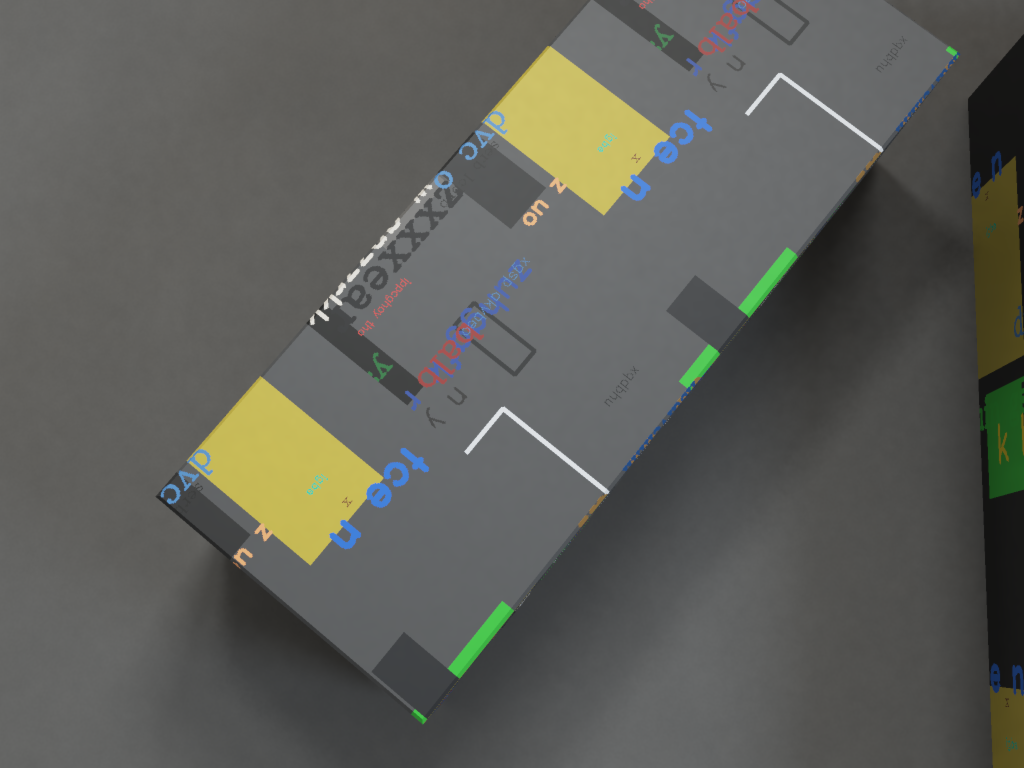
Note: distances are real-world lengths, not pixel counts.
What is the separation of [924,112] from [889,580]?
0.438 ft

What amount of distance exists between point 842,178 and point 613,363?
0.07 meters

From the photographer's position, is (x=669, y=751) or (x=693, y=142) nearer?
(x=693, y=142)

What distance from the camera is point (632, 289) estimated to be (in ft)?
0.92

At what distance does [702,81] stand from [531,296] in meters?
0.06

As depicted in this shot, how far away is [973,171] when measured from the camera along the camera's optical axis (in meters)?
0.36

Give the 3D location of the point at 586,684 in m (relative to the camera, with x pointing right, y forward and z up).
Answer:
(0.020, 0.332, -0.079)

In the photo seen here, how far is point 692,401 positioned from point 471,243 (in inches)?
3.67

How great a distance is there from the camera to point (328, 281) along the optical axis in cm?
35.3

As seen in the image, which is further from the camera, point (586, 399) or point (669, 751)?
point (669, 751)

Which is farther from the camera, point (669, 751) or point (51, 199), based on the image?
point (51, 199)

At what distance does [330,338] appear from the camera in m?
0.28

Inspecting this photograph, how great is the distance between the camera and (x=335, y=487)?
27.3cm

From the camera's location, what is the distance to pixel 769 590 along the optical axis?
13.26 inches

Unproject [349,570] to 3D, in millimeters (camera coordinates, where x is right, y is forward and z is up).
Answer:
(-35, 269, -40)

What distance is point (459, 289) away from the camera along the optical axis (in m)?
0.28

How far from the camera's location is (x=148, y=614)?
13.20 inches
